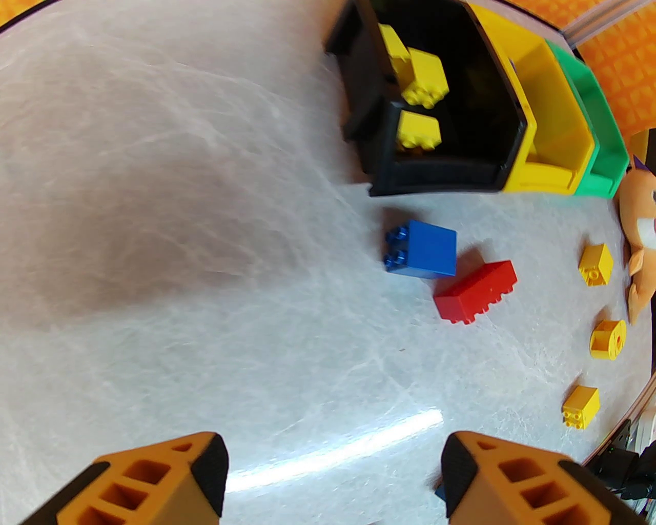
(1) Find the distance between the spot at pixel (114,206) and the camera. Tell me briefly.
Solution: Close to 19.4 cm.
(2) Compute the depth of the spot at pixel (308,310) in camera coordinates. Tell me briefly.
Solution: 22.5 cm from the camera.
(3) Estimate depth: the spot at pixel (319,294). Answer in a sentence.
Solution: The camera is 22.8 cm from the spot at pixel (319,294).
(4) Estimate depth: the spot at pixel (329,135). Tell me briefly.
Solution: 24.1 cm, roughly.
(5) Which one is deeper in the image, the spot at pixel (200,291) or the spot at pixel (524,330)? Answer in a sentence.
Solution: The spot at pixel (524,330) lies farther out.
